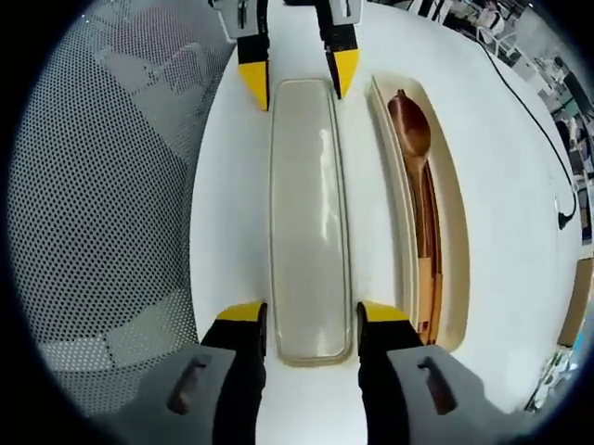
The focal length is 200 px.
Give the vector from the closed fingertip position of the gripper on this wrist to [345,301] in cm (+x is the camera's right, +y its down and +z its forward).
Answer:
(1.5, -0.1, -1.0)

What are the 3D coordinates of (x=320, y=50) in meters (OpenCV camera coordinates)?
(0.018, -0.199, 0.169)

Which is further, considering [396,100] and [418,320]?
[396,100]

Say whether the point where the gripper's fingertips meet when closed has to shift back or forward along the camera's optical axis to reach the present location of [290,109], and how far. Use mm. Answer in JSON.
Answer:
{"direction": "forward", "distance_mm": 22}

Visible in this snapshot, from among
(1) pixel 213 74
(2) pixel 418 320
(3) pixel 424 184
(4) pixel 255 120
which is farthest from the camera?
(1) pixel 213 74

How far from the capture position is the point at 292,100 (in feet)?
0.498

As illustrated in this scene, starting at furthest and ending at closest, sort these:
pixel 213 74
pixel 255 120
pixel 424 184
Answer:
pixel 213 74
pixel 255 120
pixel 424 184

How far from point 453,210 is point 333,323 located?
0.387ft

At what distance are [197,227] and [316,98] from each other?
0.148 metres

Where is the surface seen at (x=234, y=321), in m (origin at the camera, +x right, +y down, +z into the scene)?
(-0.034, 0.049, 0.079)

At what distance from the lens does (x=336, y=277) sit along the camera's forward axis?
0.399 ft

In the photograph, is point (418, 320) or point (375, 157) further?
point (375, 157)

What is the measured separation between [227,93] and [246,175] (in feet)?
0.338

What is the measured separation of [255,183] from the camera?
0.139 m

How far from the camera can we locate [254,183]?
0.455 feet

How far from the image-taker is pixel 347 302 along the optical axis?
117 millimetres

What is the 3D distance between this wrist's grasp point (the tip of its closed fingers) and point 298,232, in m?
0.049

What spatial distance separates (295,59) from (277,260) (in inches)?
8.19

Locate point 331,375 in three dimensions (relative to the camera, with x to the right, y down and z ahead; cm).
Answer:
(1.9, 11.7, 11.1)

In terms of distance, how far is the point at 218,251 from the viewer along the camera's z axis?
13.0cm

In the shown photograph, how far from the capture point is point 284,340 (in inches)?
4.37

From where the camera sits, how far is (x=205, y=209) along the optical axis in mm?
136

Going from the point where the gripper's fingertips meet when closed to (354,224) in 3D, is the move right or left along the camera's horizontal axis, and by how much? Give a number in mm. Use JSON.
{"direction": "right", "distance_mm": 22}

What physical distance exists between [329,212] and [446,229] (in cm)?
9.1

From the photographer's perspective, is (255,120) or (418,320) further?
(255,120)

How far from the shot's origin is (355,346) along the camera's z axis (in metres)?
0.108

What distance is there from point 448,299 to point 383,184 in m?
0.104
